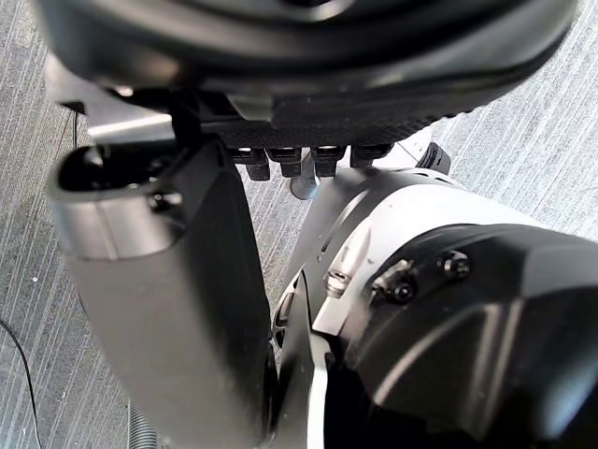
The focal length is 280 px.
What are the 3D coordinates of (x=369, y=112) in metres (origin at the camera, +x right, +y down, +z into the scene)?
(0.013, -0.022, 0.054)

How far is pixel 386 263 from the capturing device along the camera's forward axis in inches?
4.21

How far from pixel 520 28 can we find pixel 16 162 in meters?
0.853

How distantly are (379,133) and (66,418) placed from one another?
992 mm

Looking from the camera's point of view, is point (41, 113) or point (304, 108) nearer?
point (304, 108)

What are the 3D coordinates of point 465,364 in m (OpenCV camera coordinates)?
(0.041, 0.035, 0.072)

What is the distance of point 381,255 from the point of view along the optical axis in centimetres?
11.0

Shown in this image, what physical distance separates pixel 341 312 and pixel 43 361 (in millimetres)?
891

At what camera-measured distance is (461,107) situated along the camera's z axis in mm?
54

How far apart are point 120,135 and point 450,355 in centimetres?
9.0

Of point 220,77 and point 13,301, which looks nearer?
point 220,77

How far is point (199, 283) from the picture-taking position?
0.052 m

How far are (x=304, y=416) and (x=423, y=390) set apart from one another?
32 mm

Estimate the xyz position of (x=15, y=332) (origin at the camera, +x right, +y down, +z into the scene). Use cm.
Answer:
(-68.4, 24.8, 65.3)

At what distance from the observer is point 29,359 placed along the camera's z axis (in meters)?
0.663

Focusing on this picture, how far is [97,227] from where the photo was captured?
4.2cm

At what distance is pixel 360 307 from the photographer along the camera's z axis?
104 mm

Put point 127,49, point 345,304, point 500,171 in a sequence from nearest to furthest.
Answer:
1. point 127,49
2. point 345,304
3. point 500,171

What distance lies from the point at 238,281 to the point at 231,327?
1.0cm

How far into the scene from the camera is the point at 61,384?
670mm

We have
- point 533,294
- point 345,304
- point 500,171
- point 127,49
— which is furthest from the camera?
point 500,171

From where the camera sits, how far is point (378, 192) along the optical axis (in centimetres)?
13.3
